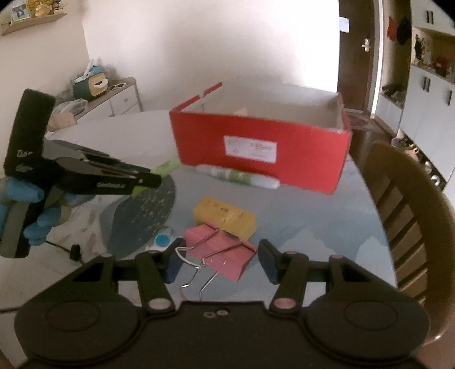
Please estimate the real-world length of the printed label at 259,150, taking its longest visible dimension. Answer in cm.

I'd say 7.7 cm.

What is the depth value of the red binder clip at 220,250? Answer in cm.

I'd say 14.4 cm.

